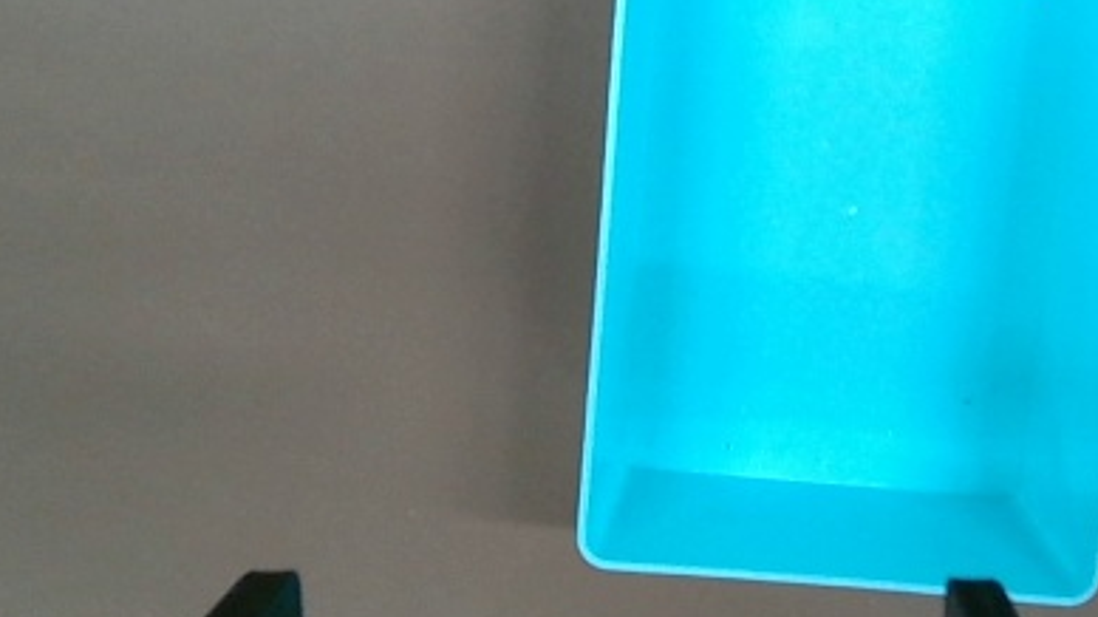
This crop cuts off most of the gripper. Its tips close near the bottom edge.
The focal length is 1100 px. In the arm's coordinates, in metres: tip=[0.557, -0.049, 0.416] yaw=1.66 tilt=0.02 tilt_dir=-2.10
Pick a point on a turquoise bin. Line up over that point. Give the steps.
Turquoise bin: at (890, 80)
Going straight down, the gripper lands at: (690, 236)
Offset right in the image ≈ 0.104 m
Offset up in the image ≈ 0.080 m
Image right, in the arm's axes = (cos(yaw), sin(yaw)) = (cos(1.66), sin(1.66)) = (-0.089, 0.996)
Image up, in the arm's axes = (-sin(yaw), cos(yaw)) = (-0.996, -0.089)
Move = offset right × image right + offset up × image up = 0.104 × (-0.089, 0.996) + 0.080 × (-0.996, -0.089) = (-0.089, 0.096) m
Target = tip + move = (0.557, -0.049) + (-0.089, 0.096) = (0.468, 0.047) m
Length of the move = √((-0.089)² + 0.096²) = 0.131 m
Lined up to begin with (within 0.02 m)? 0.131 ≥ 0.02, so no
